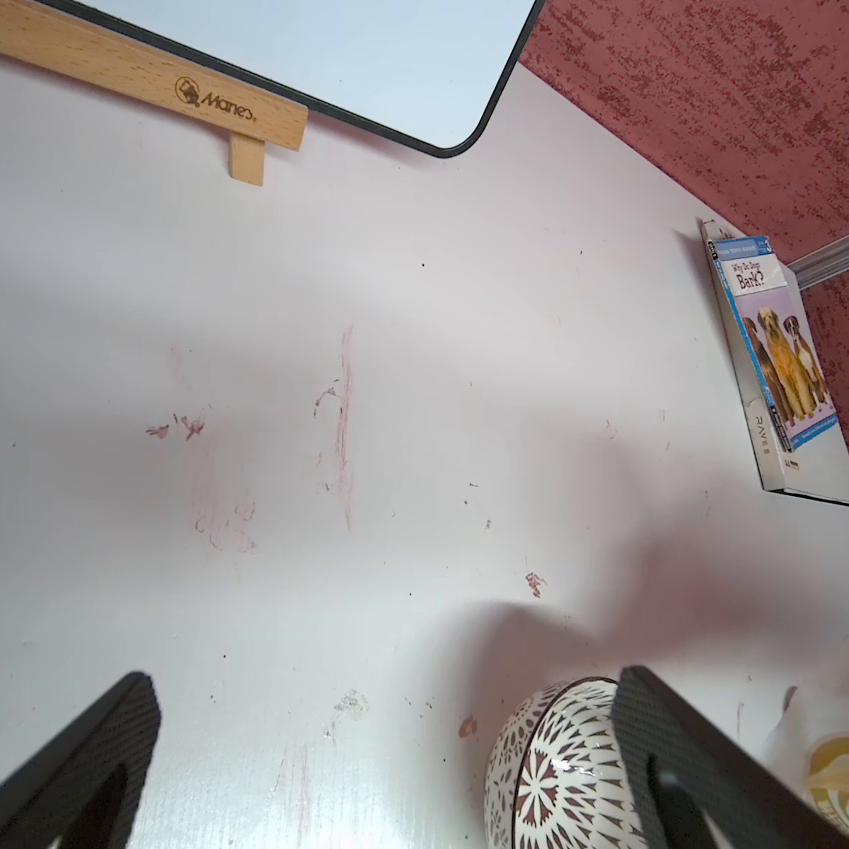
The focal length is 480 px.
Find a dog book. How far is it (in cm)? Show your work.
Location: (784, 393)
Opposite edges: (749, 237), (812, 496)
Span in pixels = √((812 − 749)² + (496 − 237)²) = 267 px
Actual span ≈ 28.9 cm
Depth = focal length × actual span / span in pixels = 480 × 28.9 / 267 = 52.0 cm
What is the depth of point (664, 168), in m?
0.63
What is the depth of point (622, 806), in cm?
25.6
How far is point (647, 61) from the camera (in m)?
0.51
